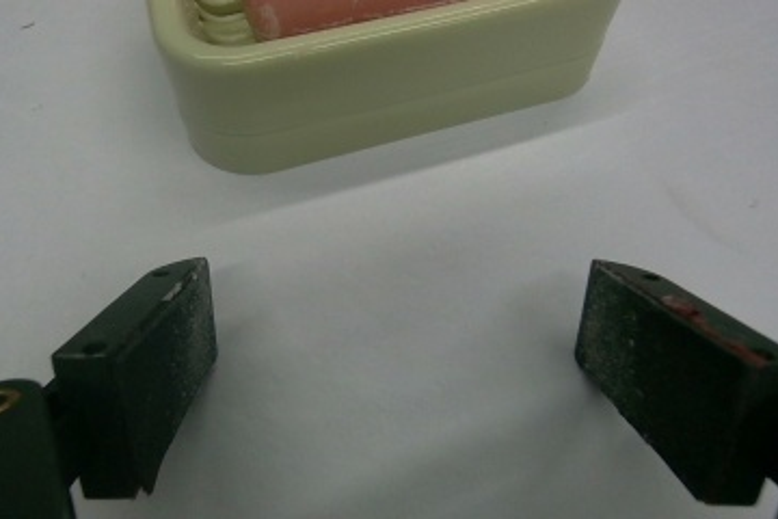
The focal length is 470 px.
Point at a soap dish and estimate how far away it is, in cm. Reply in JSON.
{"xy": [297, 100], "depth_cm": 10.9}
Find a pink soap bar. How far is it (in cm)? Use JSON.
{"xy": [290, 22], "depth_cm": 10.4}
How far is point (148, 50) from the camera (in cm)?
14.9
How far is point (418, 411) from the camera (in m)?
0.095
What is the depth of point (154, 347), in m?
0.069
